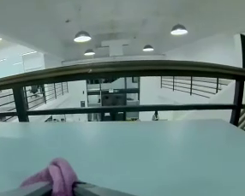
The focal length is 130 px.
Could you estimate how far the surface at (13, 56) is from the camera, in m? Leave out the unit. 3.559
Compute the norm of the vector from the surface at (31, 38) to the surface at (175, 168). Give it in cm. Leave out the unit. 403.5
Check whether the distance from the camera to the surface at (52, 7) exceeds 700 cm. No.
